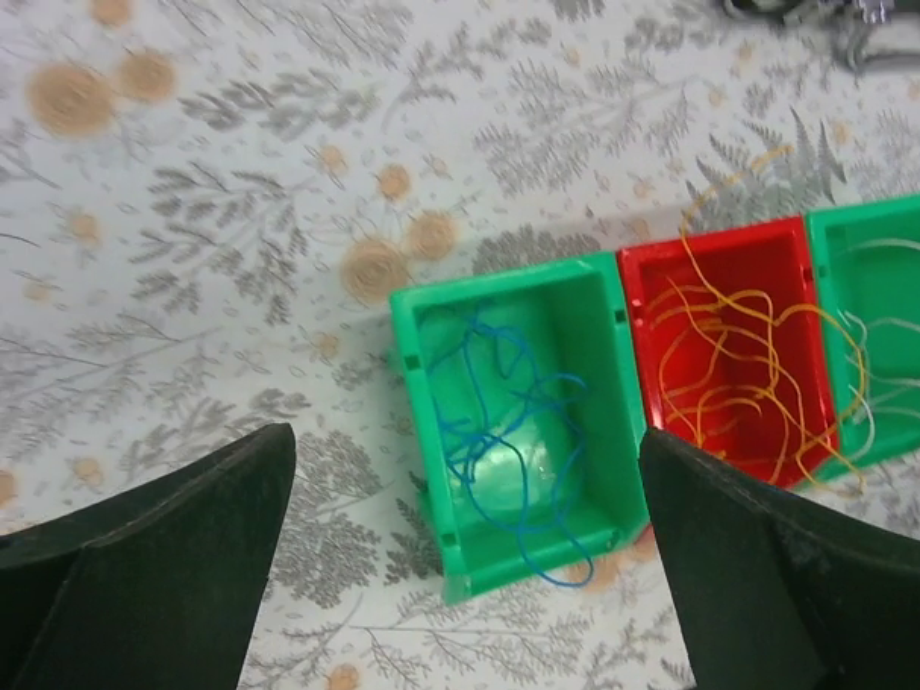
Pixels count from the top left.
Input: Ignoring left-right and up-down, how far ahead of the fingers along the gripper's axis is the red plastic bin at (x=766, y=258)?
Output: 19.6 centimeters
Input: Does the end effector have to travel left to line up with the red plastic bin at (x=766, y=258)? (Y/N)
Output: N
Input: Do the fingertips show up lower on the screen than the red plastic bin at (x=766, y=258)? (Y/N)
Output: Y
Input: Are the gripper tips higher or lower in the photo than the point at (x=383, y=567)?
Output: higher
